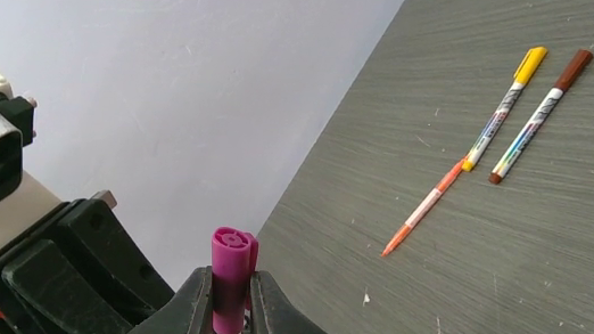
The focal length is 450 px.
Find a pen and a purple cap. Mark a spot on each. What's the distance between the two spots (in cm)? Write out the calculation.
Pen: pixel (579, 60), depth ≈ 39.8 cm
Purple cap: pixel (236, 247), depth ≈ 13.1 cm
Gap across the image ≈ 34.4 cm
Depth gap = 39.8 - 13.1 = 26.7 cm
Straight-line distance = sqrt(gap across the image^2 + depth gap^2) = sqrt(34.4^2 + 26.7^2) = 43.5 cm
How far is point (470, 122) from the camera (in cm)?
48.6
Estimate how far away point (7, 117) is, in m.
0.172
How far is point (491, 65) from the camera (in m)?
0.502
